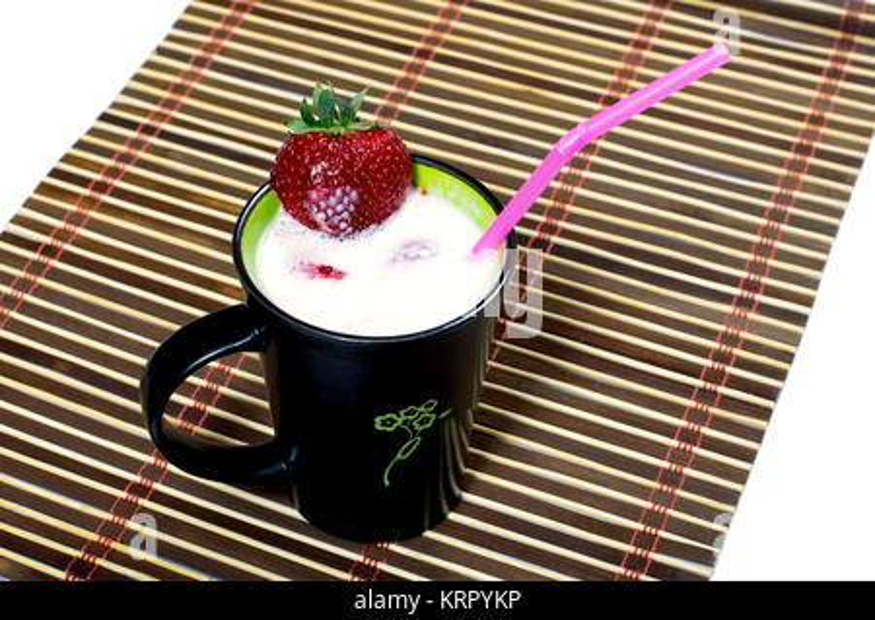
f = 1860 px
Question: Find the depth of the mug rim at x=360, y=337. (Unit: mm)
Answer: 561

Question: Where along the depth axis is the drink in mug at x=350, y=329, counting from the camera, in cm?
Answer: 57.6

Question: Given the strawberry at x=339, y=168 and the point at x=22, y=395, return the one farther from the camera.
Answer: point at x=22, y=395

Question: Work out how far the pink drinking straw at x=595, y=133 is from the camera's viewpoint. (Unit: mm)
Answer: 567

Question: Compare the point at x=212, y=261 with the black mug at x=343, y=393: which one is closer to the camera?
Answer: black mug at x=343, y=393

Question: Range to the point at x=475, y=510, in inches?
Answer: 26.4

